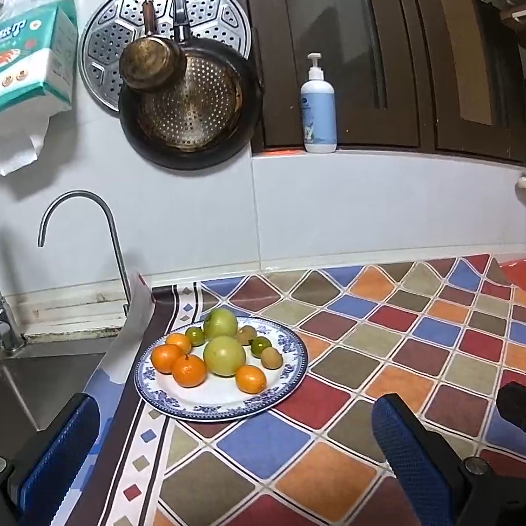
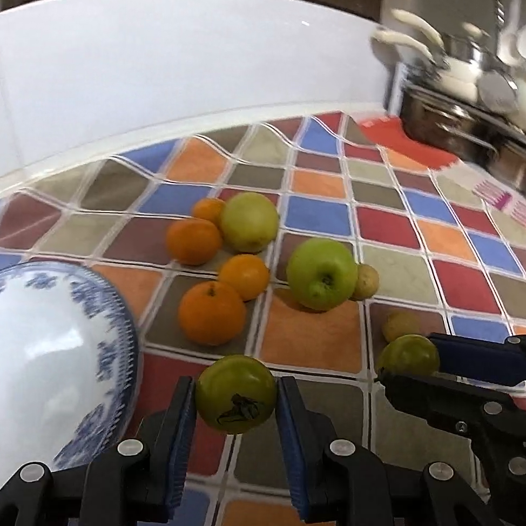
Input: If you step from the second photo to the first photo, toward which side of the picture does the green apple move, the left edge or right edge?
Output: left edge
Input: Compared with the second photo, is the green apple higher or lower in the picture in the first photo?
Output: lower
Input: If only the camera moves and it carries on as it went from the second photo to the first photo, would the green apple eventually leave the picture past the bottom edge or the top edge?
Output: the bottom edge
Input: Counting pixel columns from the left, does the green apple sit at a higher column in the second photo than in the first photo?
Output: yes
